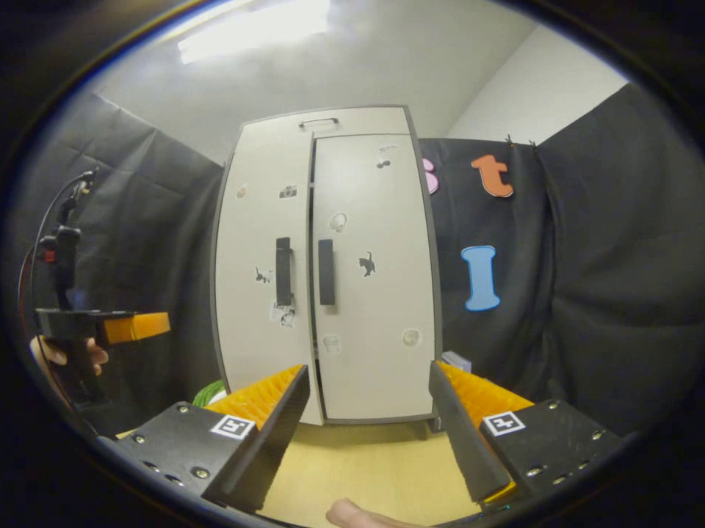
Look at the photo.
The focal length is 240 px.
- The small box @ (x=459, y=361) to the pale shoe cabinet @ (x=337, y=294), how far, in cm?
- About 42 cm.
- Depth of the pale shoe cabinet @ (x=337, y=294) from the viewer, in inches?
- It's about 19 in away.
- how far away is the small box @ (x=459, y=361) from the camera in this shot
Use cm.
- Depth: 57 cm.
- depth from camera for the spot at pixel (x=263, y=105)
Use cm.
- Roughly 156 cm from the viewpoint.
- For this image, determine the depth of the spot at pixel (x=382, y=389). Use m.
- The depth is 0.43 m.
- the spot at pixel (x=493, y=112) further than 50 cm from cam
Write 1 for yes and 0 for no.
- 1
